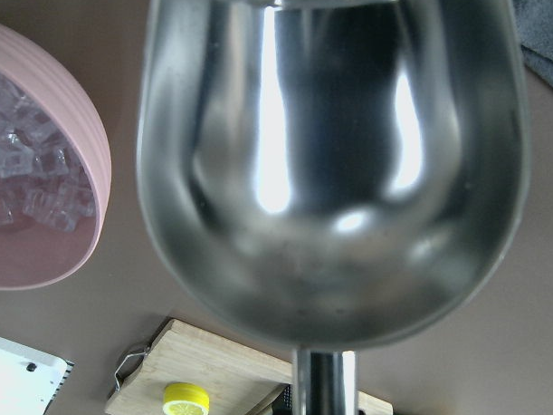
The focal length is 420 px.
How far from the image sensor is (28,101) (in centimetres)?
25.9

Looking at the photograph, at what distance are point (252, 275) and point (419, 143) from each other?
0.079 meters

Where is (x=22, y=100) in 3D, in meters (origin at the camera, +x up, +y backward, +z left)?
(0.066, -0.258, 0.156)

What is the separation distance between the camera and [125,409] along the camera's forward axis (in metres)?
0.590

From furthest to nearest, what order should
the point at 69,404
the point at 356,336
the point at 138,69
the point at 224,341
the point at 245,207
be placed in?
the point at 69,404 > the point at 224,341 > the point at 138,69 > the point at 245,207 > the point at 356,336

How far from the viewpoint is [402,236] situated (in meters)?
0.145

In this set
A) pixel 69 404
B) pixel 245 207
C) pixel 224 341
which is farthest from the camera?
pixel 69 404

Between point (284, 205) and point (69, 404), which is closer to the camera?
point (284, 205)

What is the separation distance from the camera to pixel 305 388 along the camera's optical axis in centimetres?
11.5

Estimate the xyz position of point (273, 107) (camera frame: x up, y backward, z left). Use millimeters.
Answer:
(36, -152, 1)

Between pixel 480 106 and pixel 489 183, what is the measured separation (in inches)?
1.30

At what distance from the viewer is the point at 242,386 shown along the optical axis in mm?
534

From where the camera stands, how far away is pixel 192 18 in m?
0.155

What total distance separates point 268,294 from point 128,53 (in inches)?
9.48

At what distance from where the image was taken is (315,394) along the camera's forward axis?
113mm

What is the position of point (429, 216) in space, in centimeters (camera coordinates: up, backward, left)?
(-0.3, -14.9, -5.5)

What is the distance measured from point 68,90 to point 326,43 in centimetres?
17.7

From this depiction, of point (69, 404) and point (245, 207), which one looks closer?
point (245, 207)

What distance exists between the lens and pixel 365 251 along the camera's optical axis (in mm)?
142

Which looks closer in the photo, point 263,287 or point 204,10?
point 263,287

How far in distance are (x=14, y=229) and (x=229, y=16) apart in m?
0.285

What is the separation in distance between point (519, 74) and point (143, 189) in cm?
23.4

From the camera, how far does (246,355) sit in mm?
500
